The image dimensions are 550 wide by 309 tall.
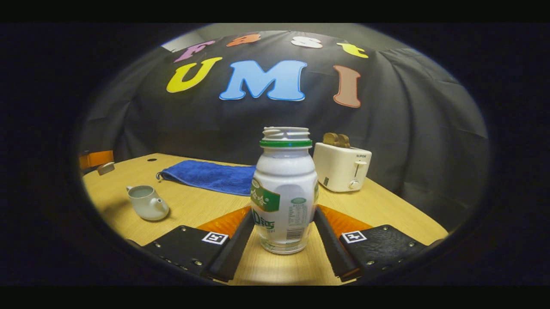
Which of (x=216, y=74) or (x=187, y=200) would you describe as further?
(x=216, y=74)

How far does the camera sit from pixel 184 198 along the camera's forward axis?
0.256 meters

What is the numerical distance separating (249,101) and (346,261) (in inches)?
23.56

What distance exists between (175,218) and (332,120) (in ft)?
1.988

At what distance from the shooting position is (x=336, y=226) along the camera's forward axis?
95 mm

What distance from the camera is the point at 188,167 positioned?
365 mm

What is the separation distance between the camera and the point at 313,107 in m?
0.496

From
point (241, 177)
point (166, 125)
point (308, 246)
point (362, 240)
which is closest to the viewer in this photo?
point (362, 240)

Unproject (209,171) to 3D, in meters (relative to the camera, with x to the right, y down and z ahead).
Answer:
(-0.173, 0.009, 0.362)

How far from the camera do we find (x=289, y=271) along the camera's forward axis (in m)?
0.122

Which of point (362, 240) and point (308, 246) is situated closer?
point (362, 240)

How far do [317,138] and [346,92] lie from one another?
0.276 metres

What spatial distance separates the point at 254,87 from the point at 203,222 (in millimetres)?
558

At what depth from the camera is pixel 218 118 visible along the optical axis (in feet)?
1.772

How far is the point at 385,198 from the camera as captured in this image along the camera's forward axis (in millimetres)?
308

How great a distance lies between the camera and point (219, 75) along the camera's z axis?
47.5cm

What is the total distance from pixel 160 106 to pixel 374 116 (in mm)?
1110

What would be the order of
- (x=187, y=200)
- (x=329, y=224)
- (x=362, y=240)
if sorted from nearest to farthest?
(x=362, y=240), (x=329, y=224), (x=187, y=200)

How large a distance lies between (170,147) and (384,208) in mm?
936

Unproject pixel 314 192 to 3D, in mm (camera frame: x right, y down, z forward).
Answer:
(35, 22, 111)

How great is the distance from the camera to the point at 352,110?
1.576 ft

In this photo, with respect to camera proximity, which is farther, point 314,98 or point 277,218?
point 314,98

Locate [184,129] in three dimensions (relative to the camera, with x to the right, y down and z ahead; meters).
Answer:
(-0.427, -0.211, 0.572)
